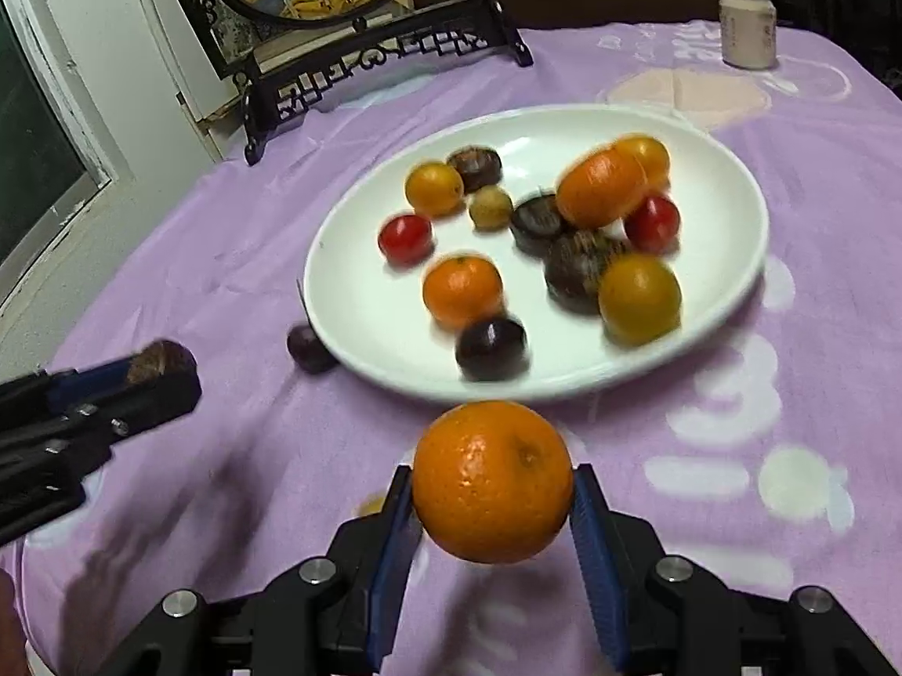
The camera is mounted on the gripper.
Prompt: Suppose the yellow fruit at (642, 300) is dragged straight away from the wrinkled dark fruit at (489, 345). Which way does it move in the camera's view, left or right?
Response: right

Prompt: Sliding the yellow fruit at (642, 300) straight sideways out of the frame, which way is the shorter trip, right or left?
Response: right

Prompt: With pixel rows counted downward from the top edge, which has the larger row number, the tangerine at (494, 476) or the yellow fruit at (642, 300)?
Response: the tangerine

